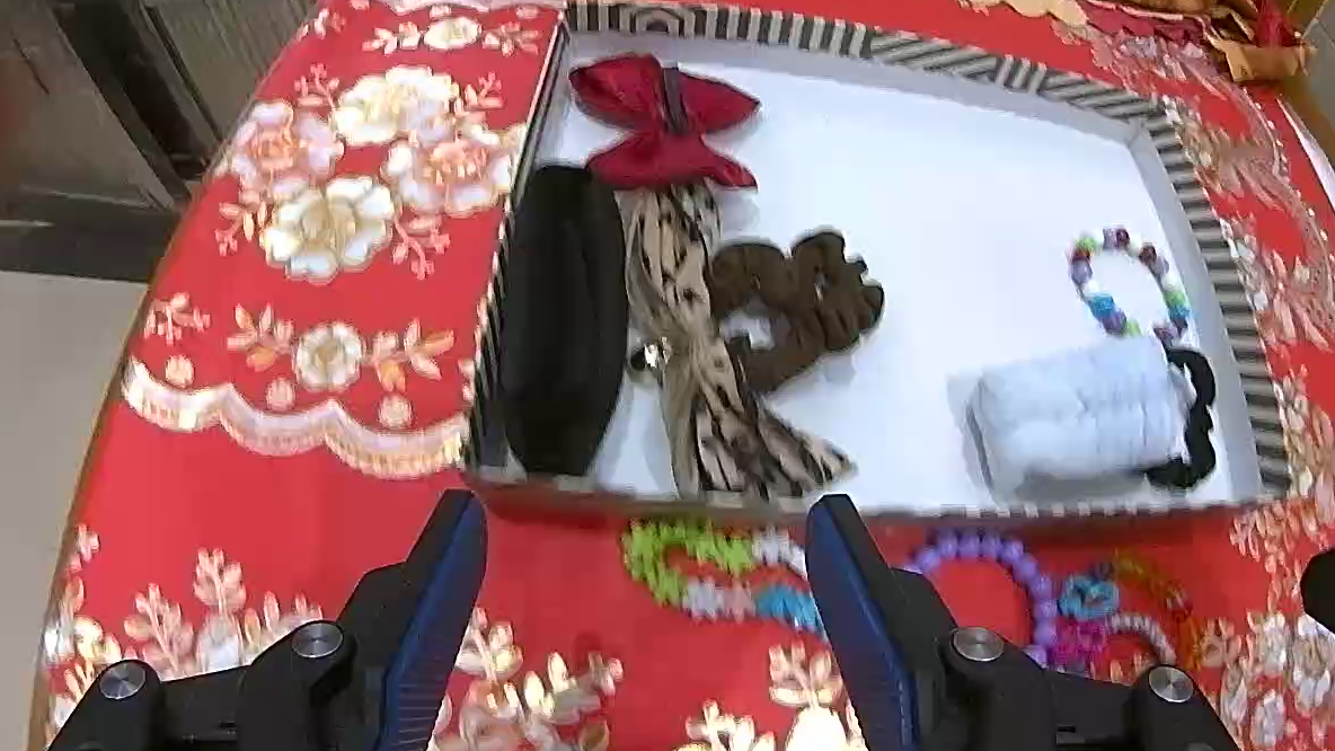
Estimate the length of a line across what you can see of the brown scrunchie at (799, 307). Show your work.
Physical size ≈ 4.6 cm
Edge pixels: (766, 242), (823, 356)
Apparent size = sqrt((823 - 766)^2 + (356 - 242)^2) = 127 px
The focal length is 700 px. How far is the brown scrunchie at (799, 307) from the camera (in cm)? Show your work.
Distance from the camera = focal length * physical size / apparent size = 700 * 4.6 / 127 = 25.4 cm
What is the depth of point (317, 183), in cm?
29.4
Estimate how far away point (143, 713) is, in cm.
5.8
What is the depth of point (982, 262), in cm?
27.8
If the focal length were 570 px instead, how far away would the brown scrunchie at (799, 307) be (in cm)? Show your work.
Distance from the camera = focal length * physical size / apparent size = 570 * 4.6 / 127 = 20.6 cm
